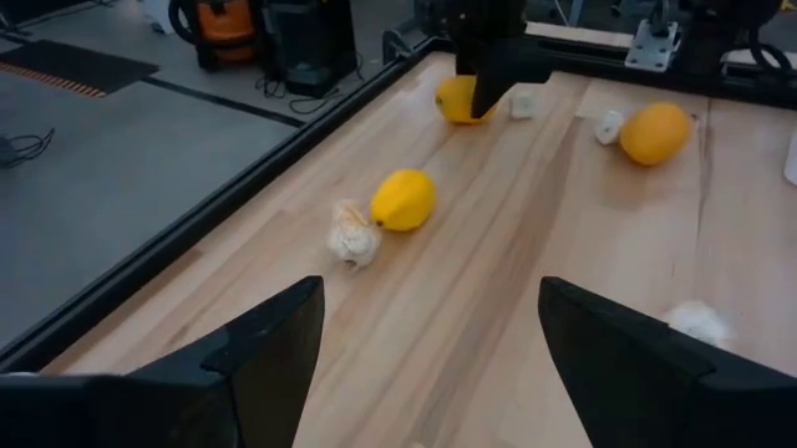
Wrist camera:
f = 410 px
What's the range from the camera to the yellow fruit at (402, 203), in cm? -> Around 33.2 centimeters.
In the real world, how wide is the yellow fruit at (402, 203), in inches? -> 2.1 inches
